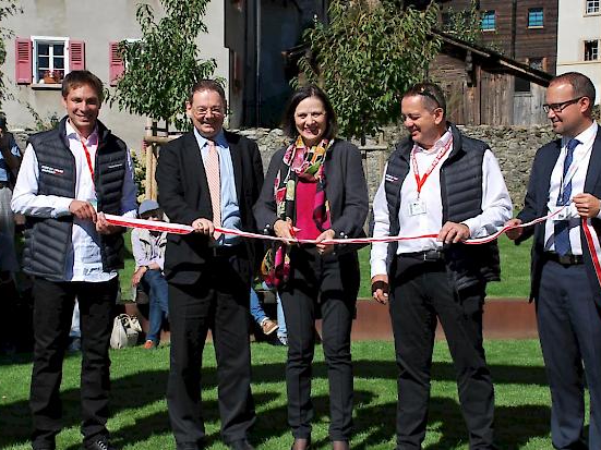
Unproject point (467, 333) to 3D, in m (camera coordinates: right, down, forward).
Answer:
(0.88, 0.57, 5.35)

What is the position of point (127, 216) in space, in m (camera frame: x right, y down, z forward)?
(-0.97, -0.05, 5.76)

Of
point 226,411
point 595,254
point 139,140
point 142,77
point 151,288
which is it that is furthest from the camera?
point 139,140

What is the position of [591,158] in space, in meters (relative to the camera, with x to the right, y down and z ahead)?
(1.45, -0.33, 5.05)

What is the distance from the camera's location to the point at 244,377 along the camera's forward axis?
5.89 meters

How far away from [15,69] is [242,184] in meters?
20.7

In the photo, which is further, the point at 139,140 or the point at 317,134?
the point at 139,140

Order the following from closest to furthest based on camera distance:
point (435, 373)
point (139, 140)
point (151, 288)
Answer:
point (435, 373) → point (151, 288) → point (139, 140)

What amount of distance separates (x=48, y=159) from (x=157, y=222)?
0.69 metres

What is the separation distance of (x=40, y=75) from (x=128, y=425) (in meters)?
20.4

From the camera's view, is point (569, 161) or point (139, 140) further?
point (139, 140)

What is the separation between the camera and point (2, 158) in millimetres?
10778

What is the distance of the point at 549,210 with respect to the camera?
530cm

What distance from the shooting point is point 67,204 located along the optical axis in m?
5.53

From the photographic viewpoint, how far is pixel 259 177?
19.6 ft

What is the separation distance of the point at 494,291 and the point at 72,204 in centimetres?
767

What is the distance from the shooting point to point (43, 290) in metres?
5.68

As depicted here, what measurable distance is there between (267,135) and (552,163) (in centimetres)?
2016

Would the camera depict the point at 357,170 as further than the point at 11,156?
No

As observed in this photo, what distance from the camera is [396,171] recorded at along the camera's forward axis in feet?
18.1

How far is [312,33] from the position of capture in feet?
53.2

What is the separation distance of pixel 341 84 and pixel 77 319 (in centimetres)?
670

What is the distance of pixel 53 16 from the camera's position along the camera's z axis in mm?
25382
